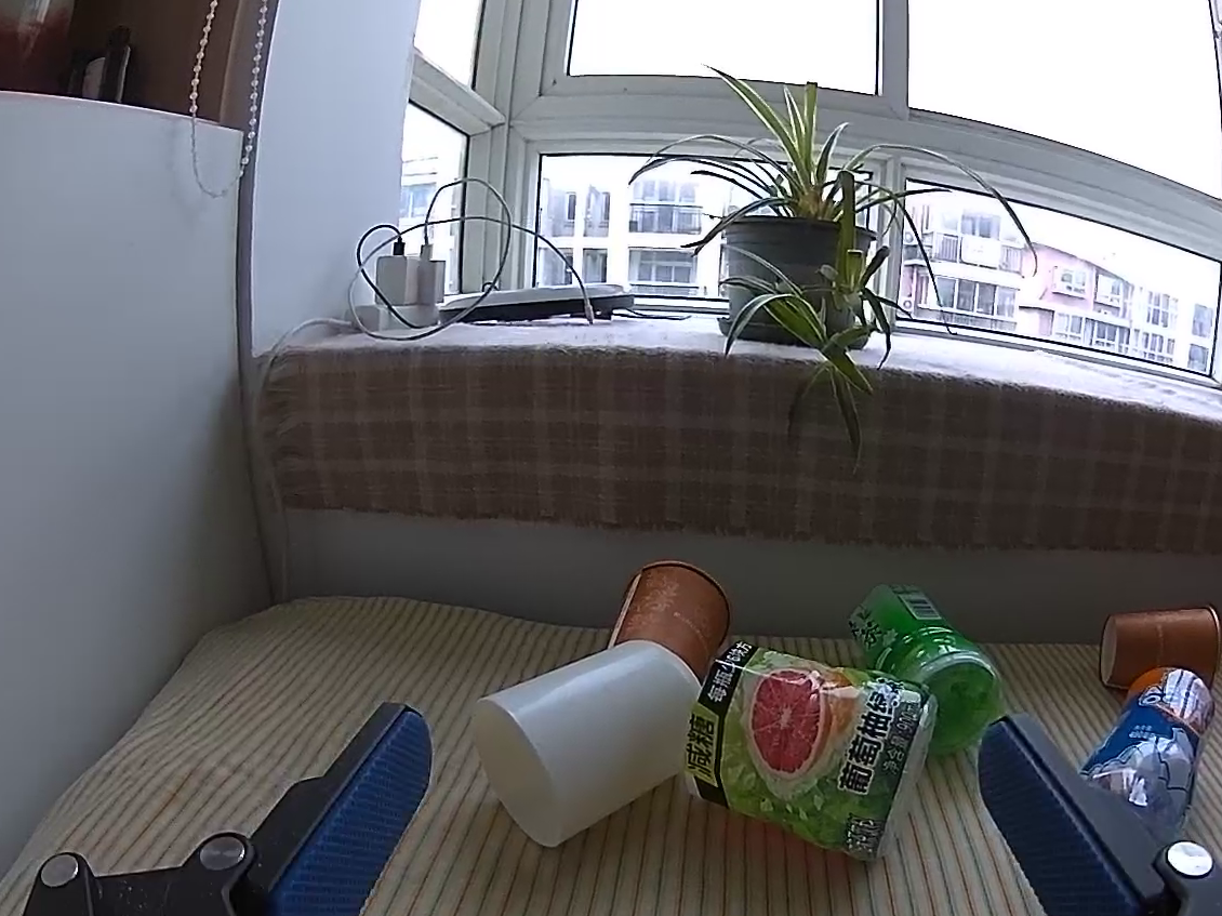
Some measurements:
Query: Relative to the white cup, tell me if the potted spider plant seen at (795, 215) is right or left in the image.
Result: right
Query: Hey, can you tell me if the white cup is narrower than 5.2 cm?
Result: no
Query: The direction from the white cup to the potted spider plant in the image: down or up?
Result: up
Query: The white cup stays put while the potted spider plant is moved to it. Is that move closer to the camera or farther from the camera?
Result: closer
